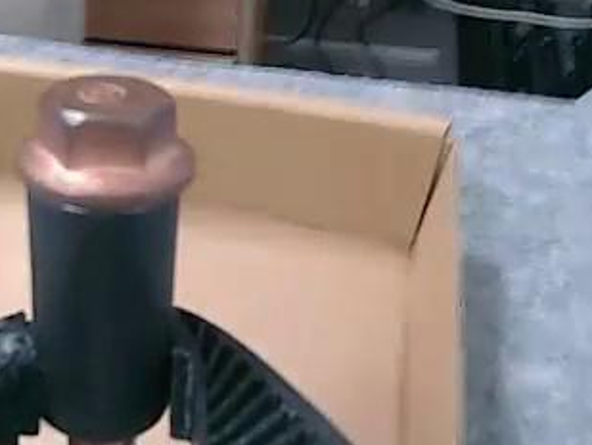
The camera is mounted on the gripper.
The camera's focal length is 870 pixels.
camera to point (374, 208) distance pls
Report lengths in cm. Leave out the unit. 24
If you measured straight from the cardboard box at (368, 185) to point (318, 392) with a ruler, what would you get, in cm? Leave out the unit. 6
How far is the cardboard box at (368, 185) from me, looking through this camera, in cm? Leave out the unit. 24
